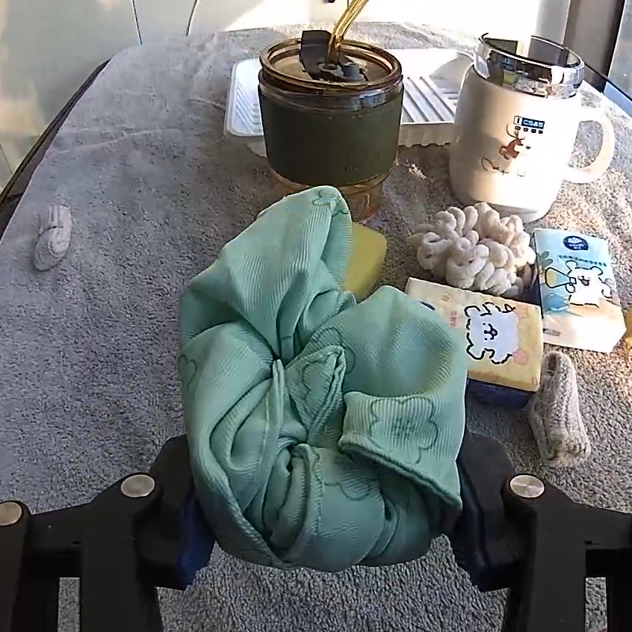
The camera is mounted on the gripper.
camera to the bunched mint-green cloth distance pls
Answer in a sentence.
The distance between the lens and the bunched mint-green cloth is 3.6 inches.

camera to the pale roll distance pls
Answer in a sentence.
The distance between the lens and the pale roll is 11.2 inches.

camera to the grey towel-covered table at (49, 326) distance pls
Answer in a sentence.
The distance between the lens and the grey towel-covered table is 10.1 inches.

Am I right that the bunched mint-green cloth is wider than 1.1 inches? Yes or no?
Yes.

